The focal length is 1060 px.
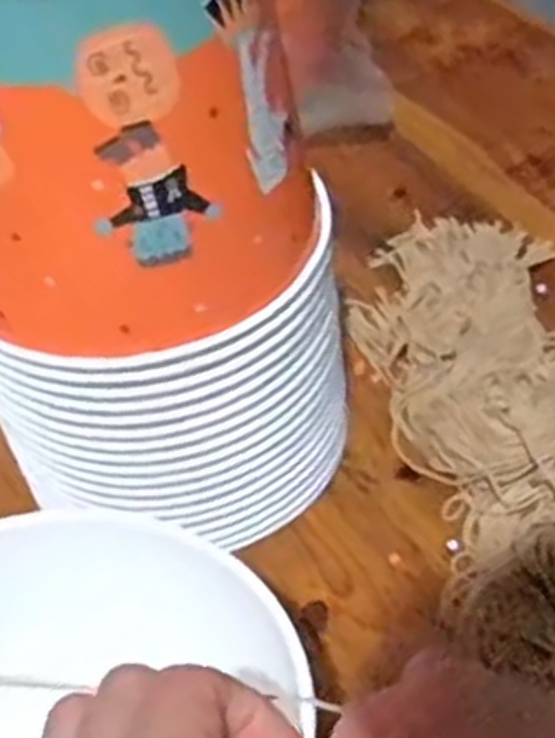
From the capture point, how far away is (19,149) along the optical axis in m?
0.37

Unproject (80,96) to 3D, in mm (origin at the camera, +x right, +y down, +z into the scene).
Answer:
(-60, -83, 354)

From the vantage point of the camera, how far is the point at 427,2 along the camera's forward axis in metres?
0.84

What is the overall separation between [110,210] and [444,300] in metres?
0.26

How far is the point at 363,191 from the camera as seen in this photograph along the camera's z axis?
690 mm

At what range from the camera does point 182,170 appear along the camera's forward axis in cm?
37.8

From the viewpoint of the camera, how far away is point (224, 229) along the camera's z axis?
0.40m

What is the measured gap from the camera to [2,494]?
0.55m

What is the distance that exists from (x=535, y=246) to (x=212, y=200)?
0.973 feet

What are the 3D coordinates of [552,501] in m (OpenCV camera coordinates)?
(0.125, 0.060, 0.470)

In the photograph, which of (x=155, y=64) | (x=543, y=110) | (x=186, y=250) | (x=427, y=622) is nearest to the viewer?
(x=155, y=64)

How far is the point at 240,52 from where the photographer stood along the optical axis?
0.38 metres

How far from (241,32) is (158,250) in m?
0.08

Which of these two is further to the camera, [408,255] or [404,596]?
[408,255]

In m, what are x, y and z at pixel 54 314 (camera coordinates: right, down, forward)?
(-0.080, -0.019, 0.404)

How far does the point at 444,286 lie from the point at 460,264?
0.02m

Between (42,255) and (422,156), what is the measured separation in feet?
1.21

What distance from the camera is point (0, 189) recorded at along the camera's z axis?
379 millimetres

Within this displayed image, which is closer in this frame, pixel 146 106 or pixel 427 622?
pixel 146 106

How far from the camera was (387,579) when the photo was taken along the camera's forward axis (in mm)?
492

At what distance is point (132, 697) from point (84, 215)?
174 millimetres

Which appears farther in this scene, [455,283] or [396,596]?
[455,283]

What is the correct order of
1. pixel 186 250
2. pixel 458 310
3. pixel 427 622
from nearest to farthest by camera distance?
pixel 186 250 < pixel 427 622 < pixel 458 310
